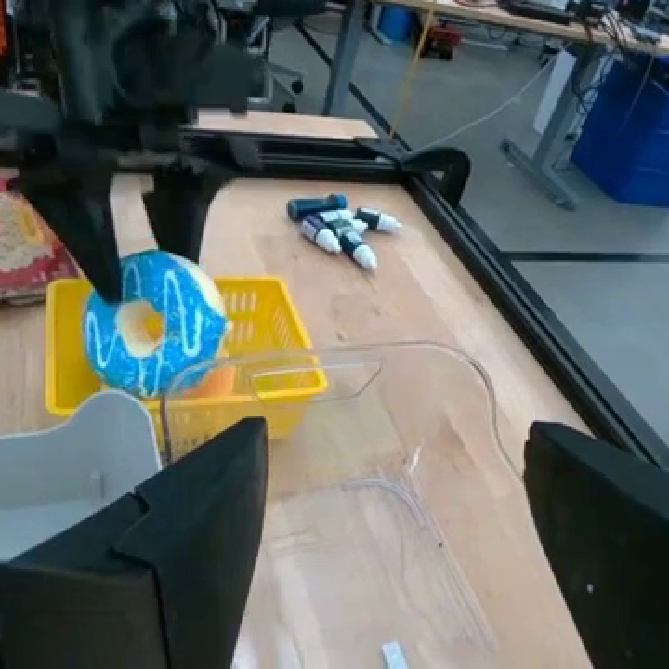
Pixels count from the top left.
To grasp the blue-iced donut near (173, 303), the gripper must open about 7.9 centimetres.
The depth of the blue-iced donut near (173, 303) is 32.0 centimetres.
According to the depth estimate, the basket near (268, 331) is 42.2 centimetres from the camera.
